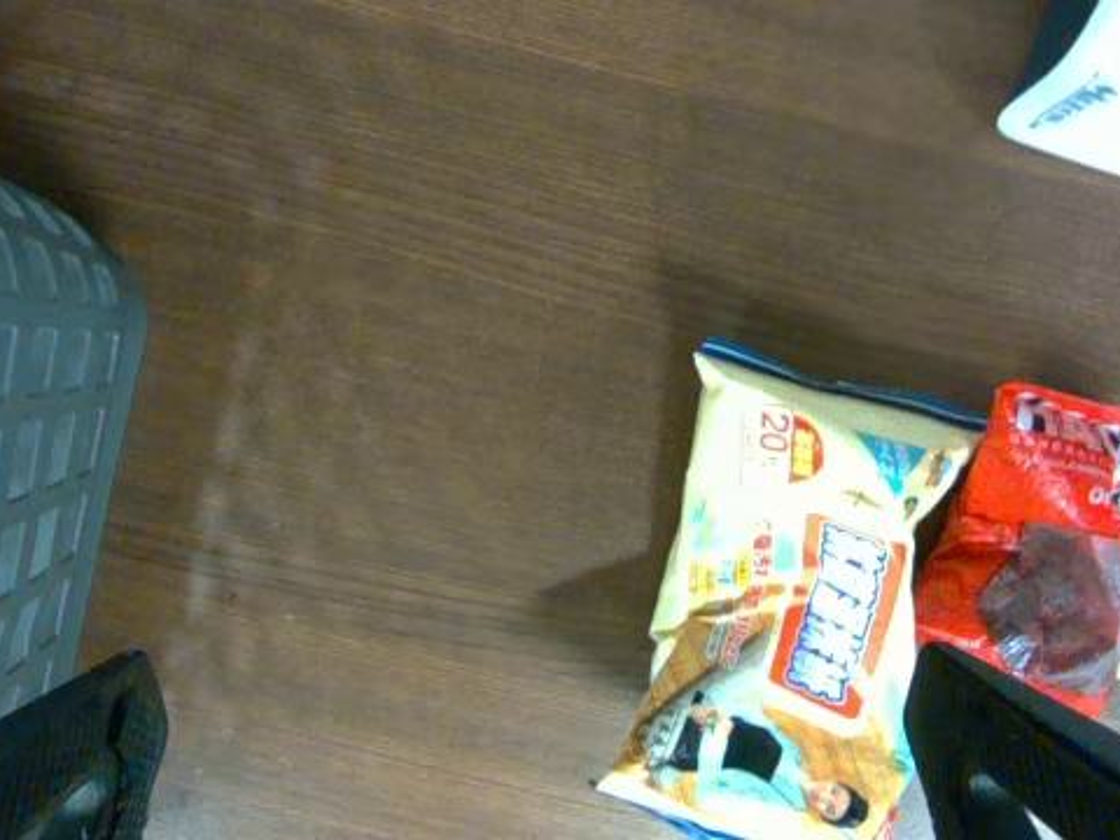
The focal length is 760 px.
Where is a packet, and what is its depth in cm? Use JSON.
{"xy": [764, 747], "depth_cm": 31.4}
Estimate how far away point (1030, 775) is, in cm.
7.3
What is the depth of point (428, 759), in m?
0.367
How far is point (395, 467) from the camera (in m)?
0.356
